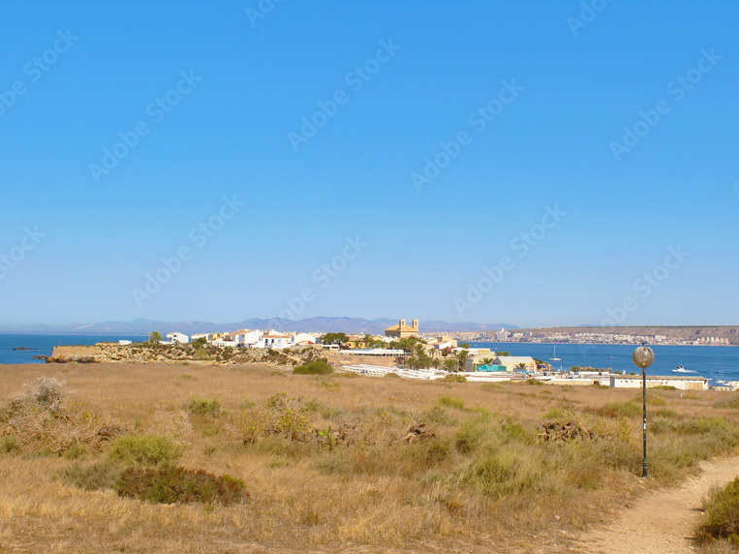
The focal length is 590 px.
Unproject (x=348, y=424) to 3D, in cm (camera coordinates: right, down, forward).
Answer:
(-57, 407, 1606)

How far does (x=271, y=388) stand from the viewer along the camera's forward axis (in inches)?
1209

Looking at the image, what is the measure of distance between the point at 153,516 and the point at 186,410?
12.0 metres

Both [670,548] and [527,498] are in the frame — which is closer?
[670,548]

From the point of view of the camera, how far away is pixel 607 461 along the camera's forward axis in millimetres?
13770

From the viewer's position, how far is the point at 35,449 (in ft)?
43.5

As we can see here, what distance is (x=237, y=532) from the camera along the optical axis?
8108 mm

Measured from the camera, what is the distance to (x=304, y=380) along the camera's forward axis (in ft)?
129

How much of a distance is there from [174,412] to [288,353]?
204ft

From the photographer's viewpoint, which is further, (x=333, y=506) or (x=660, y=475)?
(x=660, y=475)

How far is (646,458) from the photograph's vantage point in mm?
13389

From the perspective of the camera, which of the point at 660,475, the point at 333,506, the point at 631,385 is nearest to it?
the point at 333,506

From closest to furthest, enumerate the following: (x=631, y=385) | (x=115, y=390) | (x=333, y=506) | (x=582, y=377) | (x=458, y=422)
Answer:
1. (x=333, y=506)
2. (x=458, y=422)
3. (x=115, y=390)
4. (x=631, y=385)
5. (x=582, y=377)

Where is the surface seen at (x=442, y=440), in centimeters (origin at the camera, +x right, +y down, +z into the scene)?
(180, 406, 1439)

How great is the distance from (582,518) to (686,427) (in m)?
12.9

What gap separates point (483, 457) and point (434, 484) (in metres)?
1.61

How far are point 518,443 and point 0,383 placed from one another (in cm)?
2772

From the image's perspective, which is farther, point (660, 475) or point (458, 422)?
point (458, 422)

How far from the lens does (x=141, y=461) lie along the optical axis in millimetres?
12148

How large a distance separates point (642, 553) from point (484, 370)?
233 ft

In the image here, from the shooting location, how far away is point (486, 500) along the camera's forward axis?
9.73m

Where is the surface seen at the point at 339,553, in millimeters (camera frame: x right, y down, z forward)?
(-366, 3430, 7228)

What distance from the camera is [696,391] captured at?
45.9 metres
